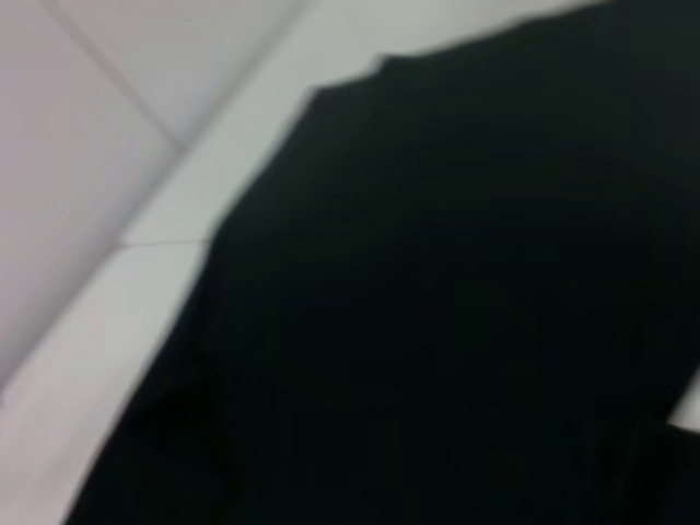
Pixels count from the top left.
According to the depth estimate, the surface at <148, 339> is 65.0 cm from the camera.
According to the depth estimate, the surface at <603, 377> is 34.4 cm from the camera.
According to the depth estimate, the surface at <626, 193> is 42.2 cm from the camera.
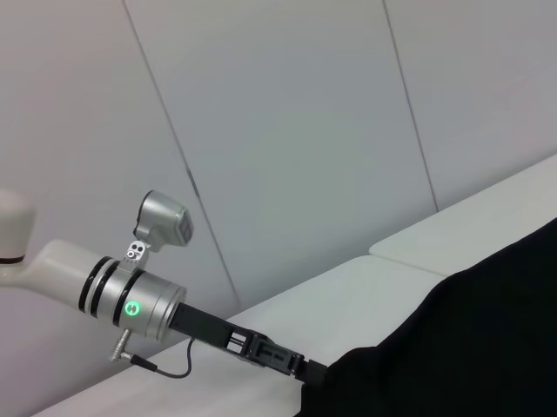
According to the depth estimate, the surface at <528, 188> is 87.5 cm from the camera.
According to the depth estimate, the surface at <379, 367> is 51.4 cm from the camera.
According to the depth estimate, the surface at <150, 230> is 50.8 cm from the camera.
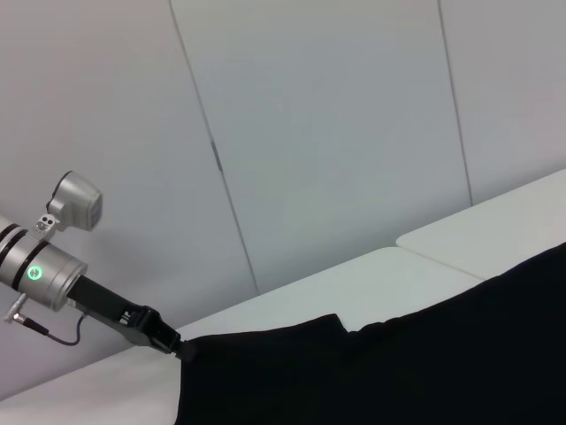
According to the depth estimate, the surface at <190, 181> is 74.8 cm from the camera.
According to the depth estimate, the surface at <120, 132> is 70.4 cm from the camera.
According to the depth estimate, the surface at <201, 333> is 69.5 cm from the camera.
